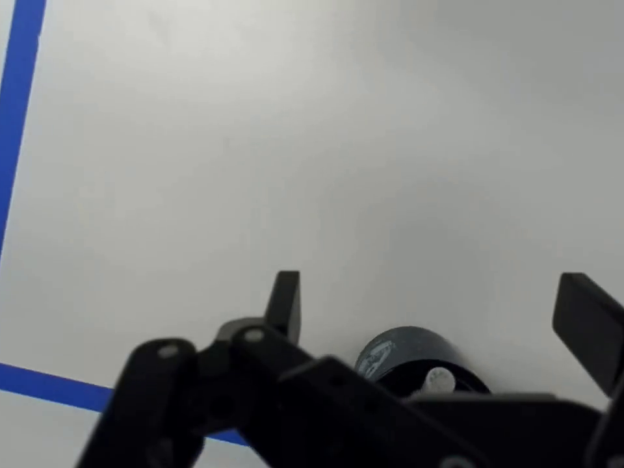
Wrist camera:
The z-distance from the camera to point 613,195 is 15.1 in.
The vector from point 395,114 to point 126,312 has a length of 11.1 in.
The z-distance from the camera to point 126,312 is 16.4 in.
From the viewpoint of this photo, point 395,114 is 15.1 in away.
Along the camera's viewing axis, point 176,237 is 16.0 in out.
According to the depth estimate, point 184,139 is 15.6 in from the camera.
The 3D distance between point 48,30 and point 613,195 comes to 18.7 in.
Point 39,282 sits 16.5 in from the camera.
